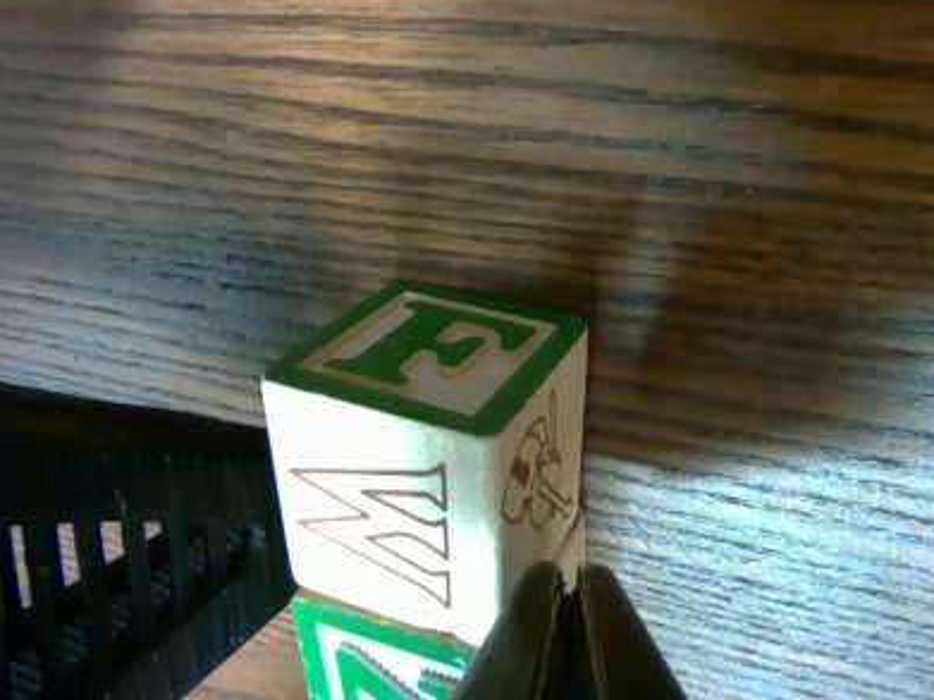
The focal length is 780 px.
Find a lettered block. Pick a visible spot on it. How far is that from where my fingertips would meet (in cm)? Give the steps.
Where the fingertips would meet: at (562, 608), depth ≈ 9.5 cm
Lettered block: at (424, 400), depth ≈ 8.3 cm
Forward = object depth − fingertip depth = 8.3 − 9.5 = -1.2 cm
Right of the fingertips ≈ -1.5 cm
Down from the fingertips ≈ -2.7 cm
Distance = √(forward² + right² + down²) = √((-1.2)² + (-1.5)² + (-2.7)²) = 3.3 cm
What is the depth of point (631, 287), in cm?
9.7
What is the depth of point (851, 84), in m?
0.079
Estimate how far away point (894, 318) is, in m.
0.087
